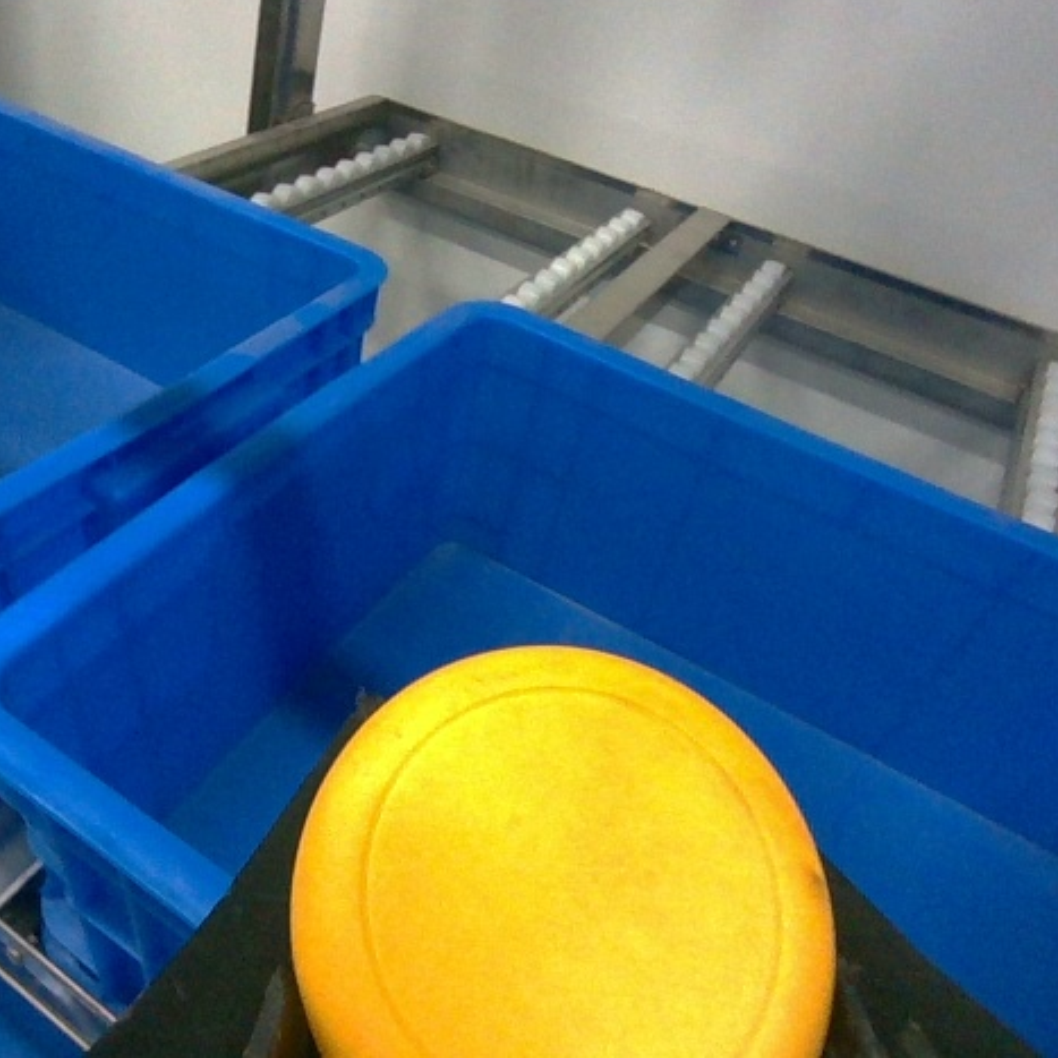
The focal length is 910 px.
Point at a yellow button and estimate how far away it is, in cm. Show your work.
Location: (560, 859)
Edge pixels: (297, 851), (816, 851)
Apparent span = 816 - 297 = 519 px
Actual span ≈ 3.8 cm
Depth = focal length × actual span / apparent span = 910 × 3.8 / 519 = 6.7 cm
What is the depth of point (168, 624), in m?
0.337
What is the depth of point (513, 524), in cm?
52.0
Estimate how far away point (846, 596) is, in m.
0.430
